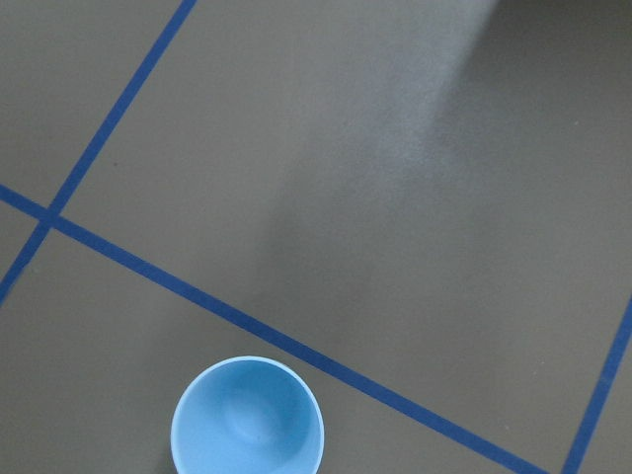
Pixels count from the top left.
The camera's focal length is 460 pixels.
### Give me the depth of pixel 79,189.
31.2 centimetres

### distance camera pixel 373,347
29.8 centimetres

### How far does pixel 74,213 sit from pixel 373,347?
22.0 centimetres

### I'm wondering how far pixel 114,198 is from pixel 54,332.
9.6 centimetres

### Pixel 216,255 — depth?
30.5 centimetres

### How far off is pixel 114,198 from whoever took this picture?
31.0 centimetres

